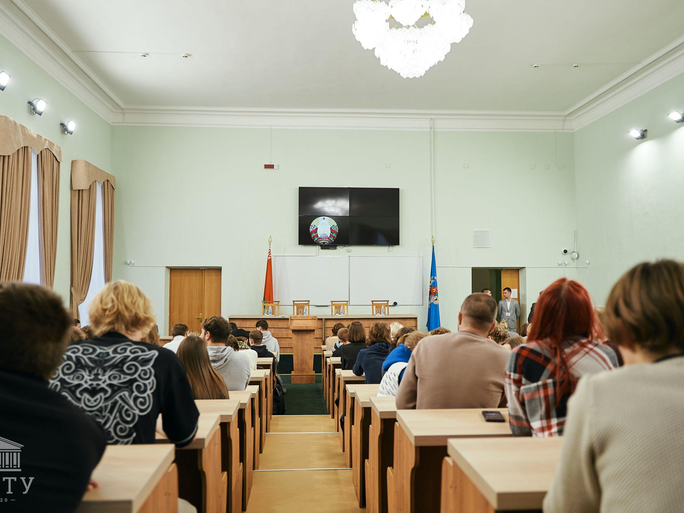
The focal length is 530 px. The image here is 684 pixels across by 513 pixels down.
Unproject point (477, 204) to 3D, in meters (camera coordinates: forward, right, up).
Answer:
(11.30, 2.88, 1.10)

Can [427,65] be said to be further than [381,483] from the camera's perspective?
Yes

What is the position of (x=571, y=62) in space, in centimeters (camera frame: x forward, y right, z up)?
(892, 385, 326)

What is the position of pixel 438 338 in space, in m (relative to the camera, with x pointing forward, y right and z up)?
(2.56, 0.47, -0.39)

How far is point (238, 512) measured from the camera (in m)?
3.05

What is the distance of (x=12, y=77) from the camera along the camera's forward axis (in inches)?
275

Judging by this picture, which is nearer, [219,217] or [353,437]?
[353,437]

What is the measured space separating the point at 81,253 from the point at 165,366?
8209 mm

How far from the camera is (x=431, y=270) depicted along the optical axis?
1082cm

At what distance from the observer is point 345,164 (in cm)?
1112

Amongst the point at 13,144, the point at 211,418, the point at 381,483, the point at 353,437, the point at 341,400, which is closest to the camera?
the point at 211,418

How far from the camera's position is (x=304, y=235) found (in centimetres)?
1087

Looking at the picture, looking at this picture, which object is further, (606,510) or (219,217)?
(219,217)

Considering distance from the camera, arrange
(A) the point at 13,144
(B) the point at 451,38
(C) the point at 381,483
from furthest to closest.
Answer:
(A) the point at 13,144 → (B) the point at 451,38 → (C) the point at 381,483

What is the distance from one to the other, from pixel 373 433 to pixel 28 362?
2.18m

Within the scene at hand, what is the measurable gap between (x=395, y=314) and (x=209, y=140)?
207 inches

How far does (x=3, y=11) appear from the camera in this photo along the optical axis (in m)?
6.66

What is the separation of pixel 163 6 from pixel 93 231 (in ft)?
14.2

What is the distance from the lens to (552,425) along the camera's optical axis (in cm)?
177

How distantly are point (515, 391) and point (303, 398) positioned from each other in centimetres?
553

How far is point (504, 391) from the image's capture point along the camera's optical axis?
2.76m

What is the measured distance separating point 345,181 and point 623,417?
33.7 feet

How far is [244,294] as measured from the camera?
10.9 m
